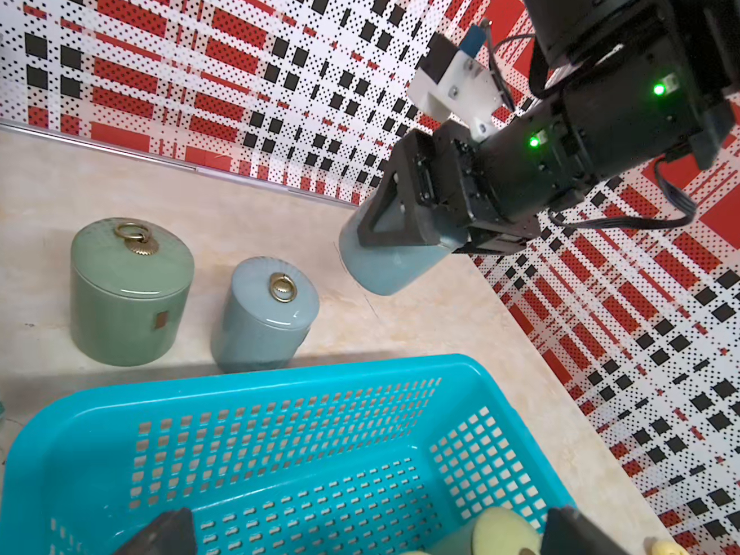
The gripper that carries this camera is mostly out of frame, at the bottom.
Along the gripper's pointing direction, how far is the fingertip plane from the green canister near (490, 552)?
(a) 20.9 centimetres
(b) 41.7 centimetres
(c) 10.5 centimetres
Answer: c
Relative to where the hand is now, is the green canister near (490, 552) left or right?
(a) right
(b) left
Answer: a
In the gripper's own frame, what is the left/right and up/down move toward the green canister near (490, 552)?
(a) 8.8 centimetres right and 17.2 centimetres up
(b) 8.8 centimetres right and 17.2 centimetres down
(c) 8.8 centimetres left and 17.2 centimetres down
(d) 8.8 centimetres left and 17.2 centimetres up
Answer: b
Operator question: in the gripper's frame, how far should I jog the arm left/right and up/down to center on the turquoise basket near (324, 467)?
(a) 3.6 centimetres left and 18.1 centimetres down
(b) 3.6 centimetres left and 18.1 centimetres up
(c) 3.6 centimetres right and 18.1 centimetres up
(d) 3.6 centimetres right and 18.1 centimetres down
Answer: a
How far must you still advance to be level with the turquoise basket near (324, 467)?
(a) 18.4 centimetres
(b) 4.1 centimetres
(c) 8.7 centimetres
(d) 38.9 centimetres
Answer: a
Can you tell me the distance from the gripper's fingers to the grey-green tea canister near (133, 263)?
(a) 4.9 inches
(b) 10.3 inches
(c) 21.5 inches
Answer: b
